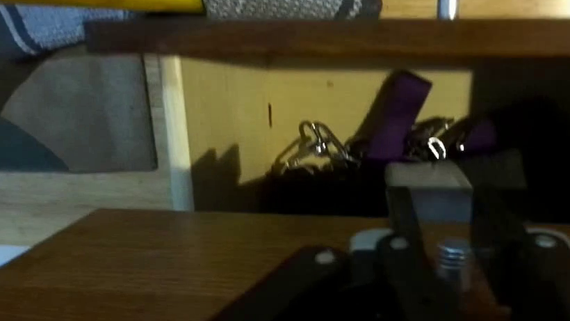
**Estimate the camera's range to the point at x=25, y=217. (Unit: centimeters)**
Around 166 cm.

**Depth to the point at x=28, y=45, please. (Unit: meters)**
Around 1.41 m.

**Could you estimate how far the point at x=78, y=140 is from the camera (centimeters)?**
Around 151 cm.

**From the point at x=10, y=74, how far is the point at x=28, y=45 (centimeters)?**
Around 13 cm.

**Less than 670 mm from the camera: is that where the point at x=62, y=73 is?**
No.

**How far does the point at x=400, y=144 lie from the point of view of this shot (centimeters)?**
Around 40 cm.

